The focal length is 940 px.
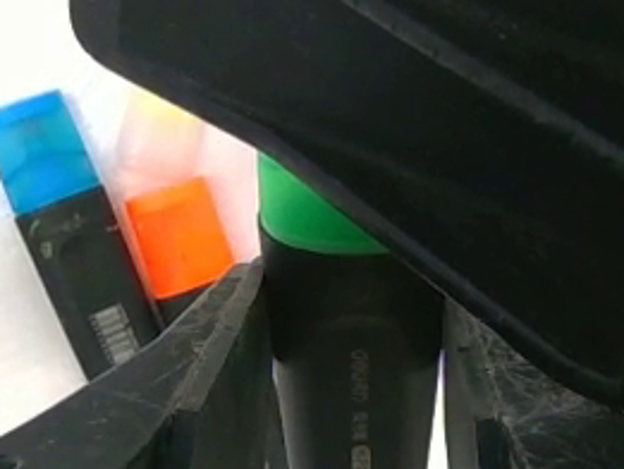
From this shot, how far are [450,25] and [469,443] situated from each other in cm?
4.0

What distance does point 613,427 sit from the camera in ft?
0.273

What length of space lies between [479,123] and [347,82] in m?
0.016

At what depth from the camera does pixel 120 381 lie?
0.328 feet

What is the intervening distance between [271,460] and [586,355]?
221 mm

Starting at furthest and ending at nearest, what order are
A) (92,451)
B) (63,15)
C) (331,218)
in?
1. (63,15)
2. (331,218)
3. (92,451)

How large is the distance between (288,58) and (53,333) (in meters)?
0.216

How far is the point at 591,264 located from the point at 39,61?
0.791ft

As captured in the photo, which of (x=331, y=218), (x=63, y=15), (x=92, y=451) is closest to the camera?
(x=92, y=451)

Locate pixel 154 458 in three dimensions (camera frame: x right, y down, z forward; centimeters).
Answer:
(-1.3, 1.8, 8.0)

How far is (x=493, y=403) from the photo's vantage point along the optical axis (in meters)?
0.090

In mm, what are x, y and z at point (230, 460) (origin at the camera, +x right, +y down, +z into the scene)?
(-9, 25, 107)

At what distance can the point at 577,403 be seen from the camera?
90mm

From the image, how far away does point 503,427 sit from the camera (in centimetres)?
8.4

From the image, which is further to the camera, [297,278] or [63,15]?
[63,15]

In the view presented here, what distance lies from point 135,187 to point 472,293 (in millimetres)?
218

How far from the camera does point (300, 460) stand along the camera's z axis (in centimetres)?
16.2

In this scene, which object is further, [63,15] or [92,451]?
[63,15]

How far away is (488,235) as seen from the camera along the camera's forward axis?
9.6 cm

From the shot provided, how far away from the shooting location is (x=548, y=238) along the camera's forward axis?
93 mm

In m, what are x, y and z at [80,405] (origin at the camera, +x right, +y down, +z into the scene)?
(-0.022, 0.016, 0.094)

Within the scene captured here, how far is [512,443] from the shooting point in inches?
3.12
